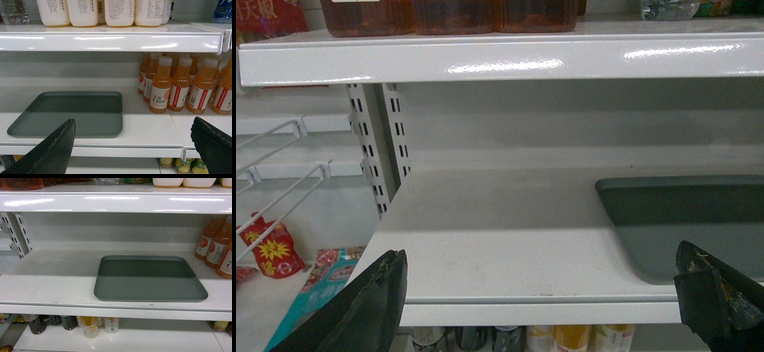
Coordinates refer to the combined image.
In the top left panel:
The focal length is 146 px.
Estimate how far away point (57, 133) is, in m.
0.081
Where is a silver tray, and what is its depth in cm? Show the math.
Position in the image: (73, 112)
Endpoints: (20, 114), (122, 114)
Size in the image = 122 - 20 = 102 px
Actual size ≈ 35.4 cm
Depth = focal length * actual size / size in the image = 146 * 35.4 / 102 = 50.7 cm
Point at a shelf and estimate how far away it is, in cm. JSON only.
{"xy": [152, 127], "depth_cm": 46.5}
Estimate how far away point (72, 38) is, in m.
0.248
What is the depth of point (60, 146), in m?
0.080
